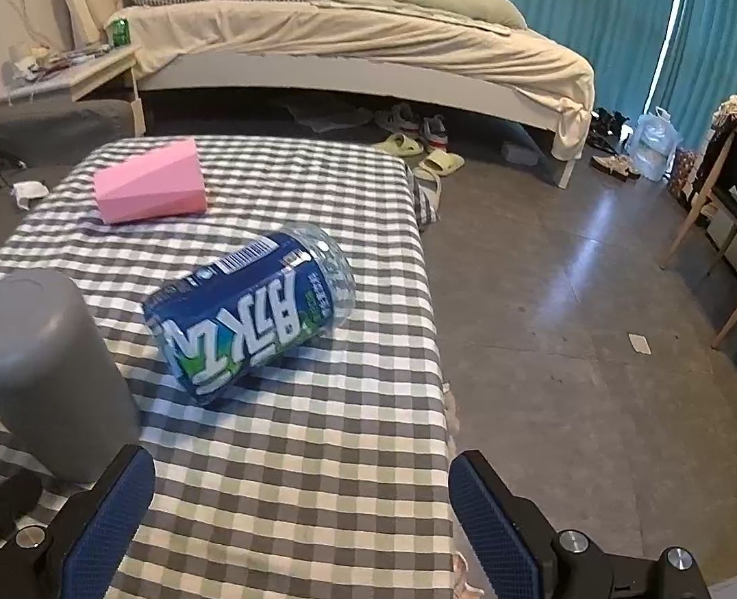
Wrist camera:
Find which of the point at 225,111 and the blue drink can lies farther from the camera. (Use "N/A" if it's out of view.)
the point at 225,111
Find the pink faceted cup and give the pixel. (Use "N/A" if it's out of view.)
153,188
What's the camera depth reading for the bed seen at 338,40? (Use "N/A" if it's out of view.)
1350 millimeters
